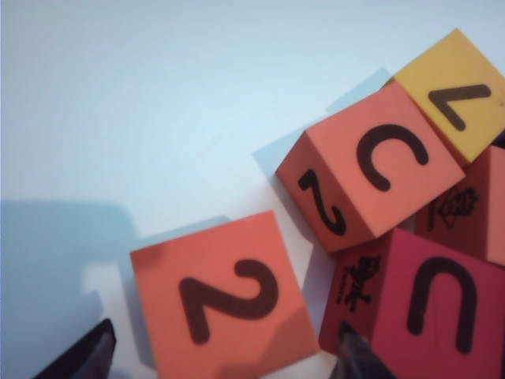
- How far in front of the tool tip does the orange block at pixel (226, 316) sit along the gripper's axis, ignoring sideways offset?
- Looks like 1.6 cm.
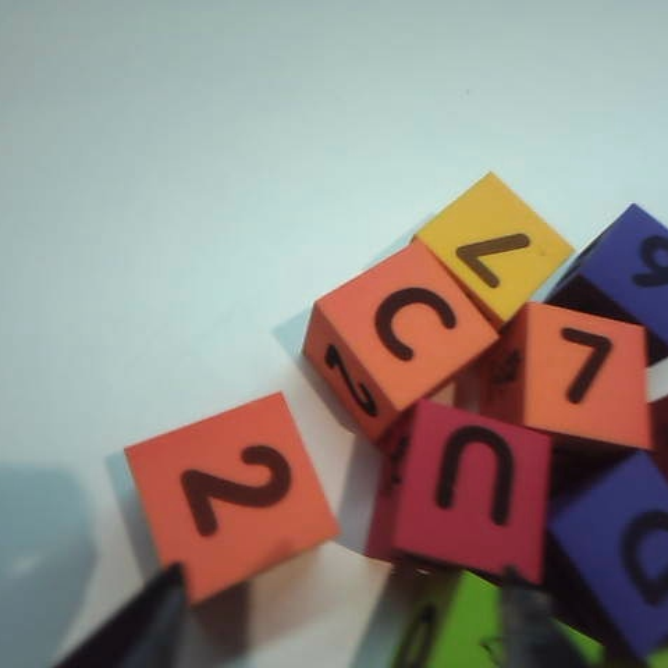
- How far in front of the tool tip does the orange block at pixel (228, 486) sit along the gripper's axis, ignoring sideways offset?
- Looks like 8.2 cm.
